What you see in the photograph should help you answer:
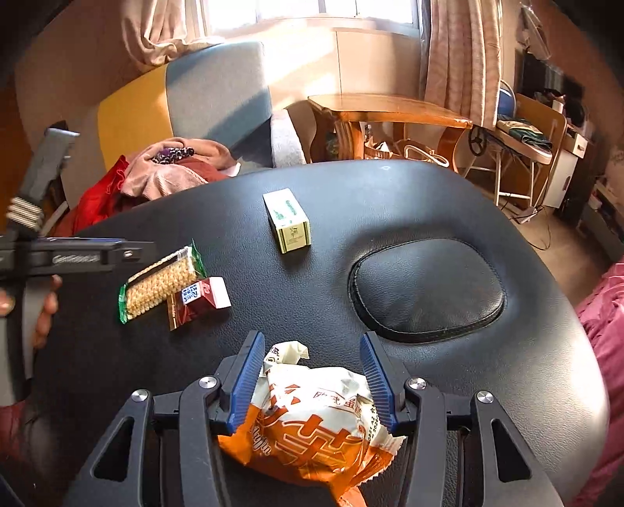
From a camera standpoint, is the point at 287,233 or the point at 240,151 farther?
the point at 240,151

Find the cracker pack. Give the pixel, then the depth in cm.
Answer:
(160, 283), 19.8 cm

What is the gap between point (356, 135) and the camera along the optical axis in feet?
2.147

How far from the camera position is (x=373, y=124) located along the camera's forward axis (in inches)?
40.09

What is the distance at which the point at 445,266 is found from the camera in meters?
0.210

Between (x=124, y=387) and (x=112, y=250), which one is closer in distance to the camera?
(x=112, y=250)

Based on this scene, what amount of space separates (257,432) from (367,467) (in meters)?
0.053

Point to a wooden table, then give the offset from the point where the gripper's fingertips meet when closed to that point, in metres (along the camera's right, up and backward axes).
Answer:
(390, 109), offset (0.249, 0.552, -0.467)

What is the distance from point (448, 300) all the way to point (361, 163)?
27.8 cm

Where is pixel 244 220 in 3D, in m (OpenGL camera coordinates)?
(-0.081, 0.065, -0.280)

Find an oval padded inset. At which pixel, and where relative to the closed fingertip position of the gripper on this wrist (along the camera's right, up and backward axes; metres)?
(425, 291), offset (0.099, 0.021, -0.064)

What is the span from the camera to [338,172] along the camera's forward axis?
0.345 m

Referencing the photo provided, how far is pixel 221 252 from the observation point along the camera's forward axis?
0.805ft

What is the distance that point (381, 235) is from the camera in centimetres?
24.5

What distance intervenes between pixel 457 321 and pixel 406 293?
5.2 cm

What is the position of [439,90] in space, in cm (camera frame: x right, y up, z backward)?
(65.2, 93.1, -81.9)

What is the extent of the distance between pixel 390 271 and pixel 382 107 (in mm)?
709

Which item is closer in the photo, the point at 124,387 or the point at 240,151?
the point at 124,387

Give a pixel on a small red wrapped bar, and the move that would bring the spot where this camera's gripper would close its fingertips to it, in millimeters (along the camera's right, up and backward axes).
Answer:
(203, 298), offset (-90, 16, -55)

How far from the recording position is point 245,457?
0.088 m

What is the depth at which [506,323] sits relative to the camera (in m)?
0.161
